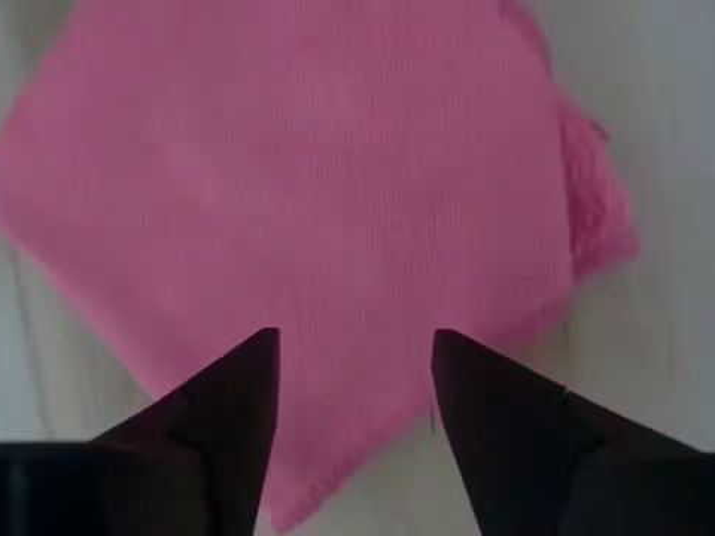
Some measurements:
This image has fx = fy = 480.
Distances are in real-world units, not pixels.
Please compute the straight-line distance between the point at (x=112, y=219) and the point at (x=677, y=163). 164 mm.
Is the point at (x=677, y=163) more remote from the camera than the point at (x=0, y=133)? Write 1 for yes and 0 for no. 0
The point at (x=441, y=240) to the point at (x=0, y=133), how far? 152 mm.
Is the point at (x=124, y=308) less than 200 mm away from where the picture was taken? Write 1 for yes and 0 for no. 1
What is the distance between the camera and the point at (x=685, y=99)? 127 mm.
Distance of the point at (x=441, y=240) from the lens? 134 mm.
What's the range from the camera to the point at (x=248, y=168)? 143 mm.
